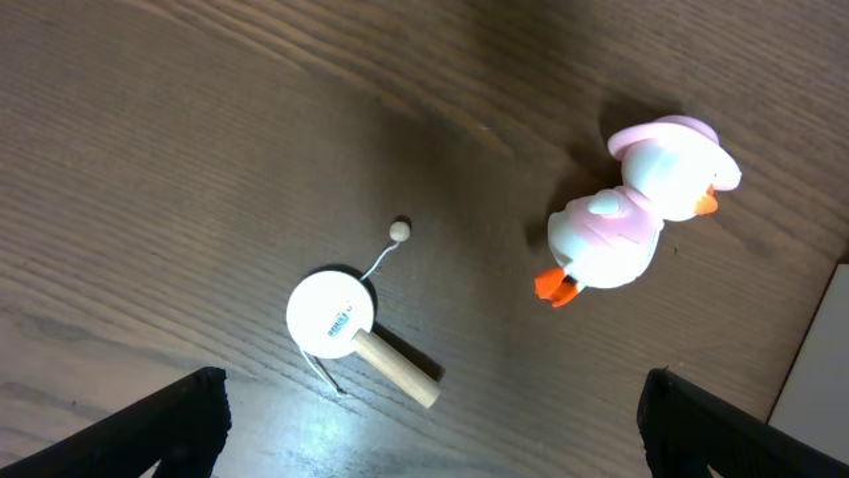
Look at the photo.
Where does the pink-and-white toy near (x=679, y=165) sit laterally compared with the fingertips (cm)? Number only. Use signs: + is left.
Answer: -12.8
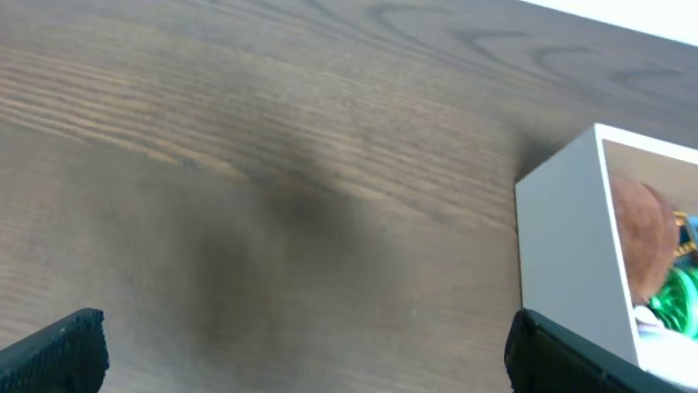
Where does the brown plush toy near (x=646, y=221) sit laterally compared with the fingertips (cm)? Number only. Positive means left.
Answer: -24.7
